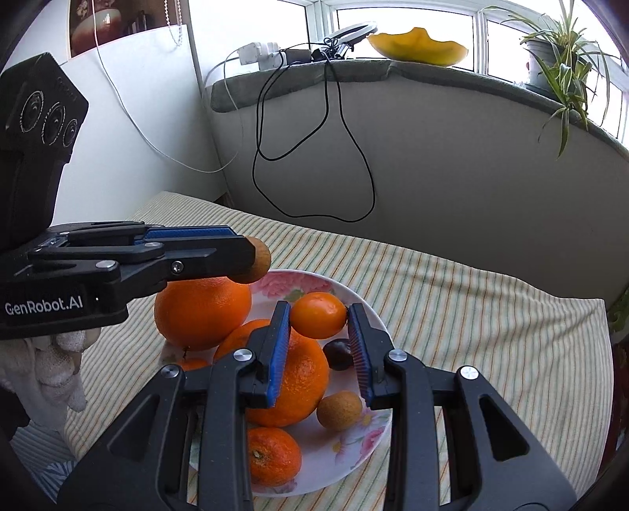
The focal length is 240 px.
Input: Depth to point (166,102), please. Report lengths in inches. No need to be exact.
Output: Somewhere near 16 in.
Input: Find the distance between the large orange @ (201,311) and the camera. Report lengths in inches. No need to be exact.
Output: The camera is 5 in from the large orange @ (201,311).
Input: What's the z-distance of the striped cloth @ (471,322) from the camera? Report lengths in inches. No need to be exact.
Output: About 7 in from the camera.
Input: What's the camera's distance to point (204,101)? Report lengths in inches. No need to be exact.
Output: Maybe 19 in.
